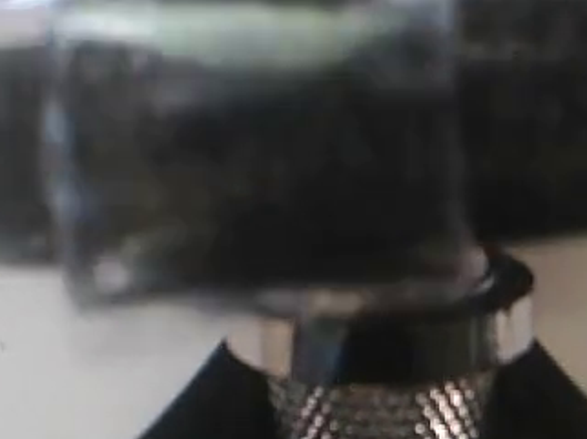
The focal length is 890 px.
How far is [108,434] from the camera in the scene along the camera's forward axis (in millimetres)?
157

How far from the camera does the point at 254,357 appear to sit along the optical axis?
9.9cm

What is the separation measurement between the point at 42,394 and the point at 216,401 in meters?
0.073

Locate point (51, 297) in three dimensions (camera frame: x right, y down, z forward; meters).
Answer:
(-0.039, 0.012, 0.153)

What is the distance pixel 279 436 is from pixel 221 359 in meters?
0.012

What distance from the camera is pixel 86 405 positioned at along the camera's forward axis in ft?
0.512

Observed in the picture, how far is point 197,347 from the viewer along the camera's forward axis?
0.500 feet

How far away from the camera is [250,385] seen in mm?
96

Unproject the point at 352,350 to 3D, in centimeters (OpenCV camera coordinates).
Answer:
(0.6, 1.3, 8.9)

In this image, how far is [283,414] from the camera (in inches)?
3.67

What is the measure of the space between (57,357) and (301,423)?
0.075 meters

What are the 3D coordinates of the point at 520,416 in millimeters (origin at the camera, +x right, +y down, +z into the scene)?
(22, 19, 89)

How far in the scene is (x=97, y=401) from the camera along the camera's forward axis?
0.156m

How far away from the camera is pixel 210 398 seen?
94 millimetres

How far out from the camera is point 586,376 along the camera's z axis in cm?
14.7
